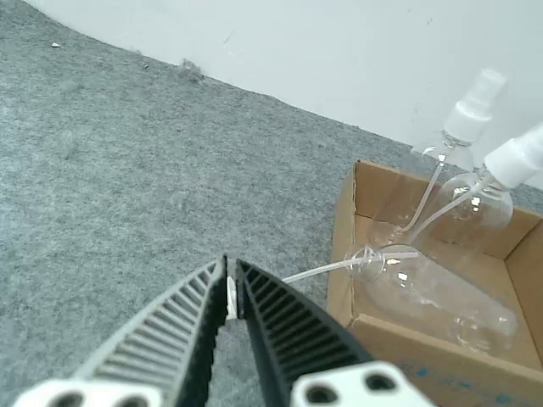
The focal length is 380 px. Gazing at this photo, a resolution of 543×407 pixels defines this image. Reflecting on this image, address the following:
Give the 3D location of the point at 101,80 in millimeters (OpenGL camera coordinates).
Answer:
(-179, 131, -404)

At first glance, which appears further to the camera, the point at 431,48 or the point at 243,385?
the point at 431,48

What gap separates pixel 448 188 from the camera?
0.234 meters

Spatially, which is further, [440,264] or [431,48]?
[431,48]

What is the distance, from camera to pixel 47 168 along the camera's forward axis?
0.289 m

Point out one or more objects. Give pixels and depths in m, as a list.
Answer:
- tipped bottle (433, 292): 0.275 m

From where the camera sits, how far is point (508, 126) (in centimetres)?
42.0

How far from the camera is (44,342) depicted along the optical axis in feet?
0.637

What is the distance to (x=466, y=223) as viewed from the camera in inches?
9.38

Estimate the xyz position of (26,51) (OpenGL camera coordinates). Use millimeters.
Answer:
(-265, 167, -414)

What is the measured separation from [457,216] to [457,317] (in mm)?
77

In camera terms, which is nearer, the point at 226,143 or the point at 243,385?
the point at 243,385

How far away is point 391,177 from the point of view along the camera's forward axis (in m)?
0.305

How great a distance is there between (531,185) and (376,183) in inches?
9.96

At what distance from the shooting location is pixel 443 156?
0.256 metres

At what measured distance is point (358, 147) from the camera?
0.425m

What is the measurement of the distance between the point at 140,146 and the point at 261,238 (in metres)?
0.141

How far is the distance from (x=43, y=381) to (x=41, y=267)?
0.070 meters
